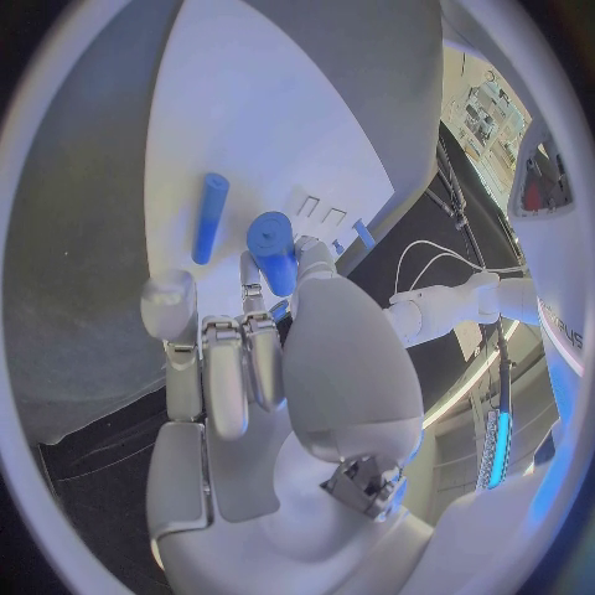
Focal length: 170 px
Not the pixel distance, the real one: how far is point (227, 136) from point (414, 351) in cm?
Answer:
120.2
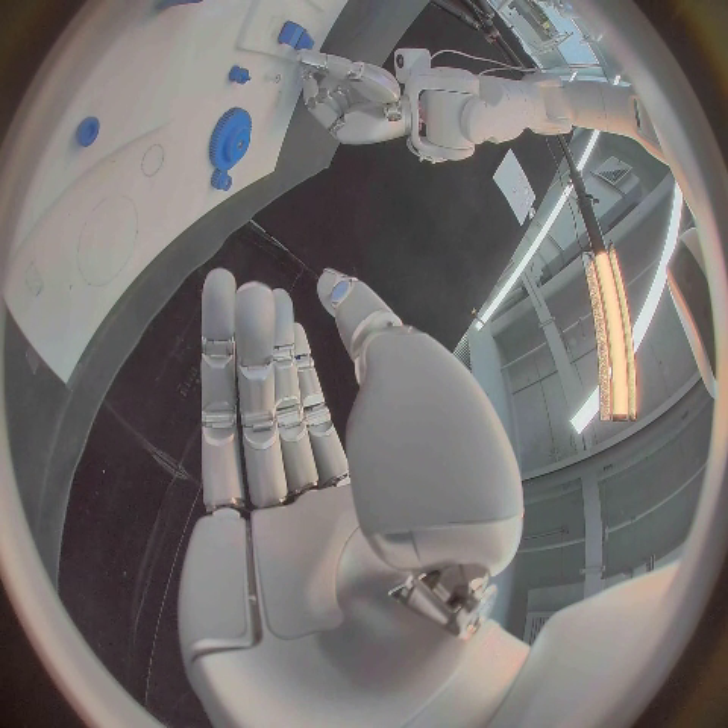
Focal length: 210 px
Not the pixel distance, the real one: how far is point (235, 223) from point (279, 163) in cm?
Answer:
12.6
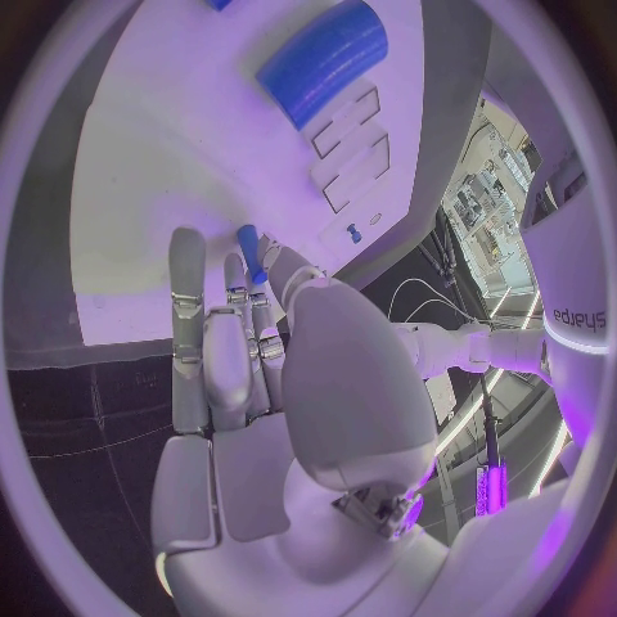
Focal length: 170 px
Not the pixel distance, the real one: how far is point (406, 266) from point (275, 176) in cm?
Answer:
74.2
